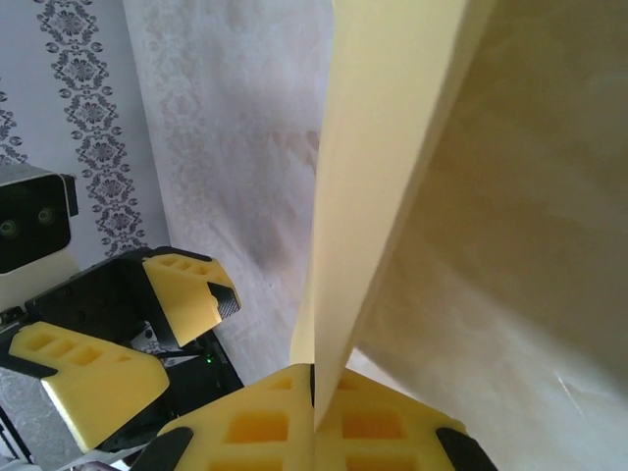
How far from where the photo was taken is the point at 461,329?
114 millimetres

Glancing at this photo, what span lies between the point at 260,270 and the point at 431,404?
159 millimetres

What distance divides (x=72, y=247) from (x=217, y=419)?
2.254 feet

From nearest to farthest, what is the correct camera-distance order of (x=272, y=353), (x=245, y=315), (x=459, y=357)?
(x=459, y=357), (x=272, y=353), (x=245, y=315)

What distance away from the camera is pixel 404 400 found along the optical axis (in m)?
0.07

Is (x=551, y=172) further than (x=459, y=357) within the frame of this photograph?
No

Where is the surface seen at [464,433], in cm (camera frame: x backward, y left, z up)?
(-6.1, -2.4, -3.1)

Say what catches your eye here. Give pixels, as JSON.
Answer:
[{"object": "sheet", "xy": [392, 146]}]

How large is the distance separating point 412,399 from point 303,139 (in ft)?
0.41

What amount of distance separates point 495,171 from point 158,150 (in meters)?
0.54

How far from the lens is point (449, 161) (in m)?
0.10

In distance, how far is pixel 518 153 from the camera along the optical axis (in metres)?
0.09

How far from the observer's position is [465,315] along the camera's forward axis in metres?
0.11

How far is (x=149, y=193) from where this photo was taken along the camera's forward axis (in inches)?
26.08

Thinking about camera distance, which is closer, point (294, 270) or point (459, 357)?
point (459, 357)

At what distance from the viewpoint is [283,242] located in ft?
0.72

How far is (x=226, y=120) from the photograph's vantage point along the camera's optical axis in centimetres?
25.6

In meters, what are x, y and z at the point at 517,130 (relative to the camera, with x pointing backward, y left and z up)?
(-0.085, -0.045, 0.024)
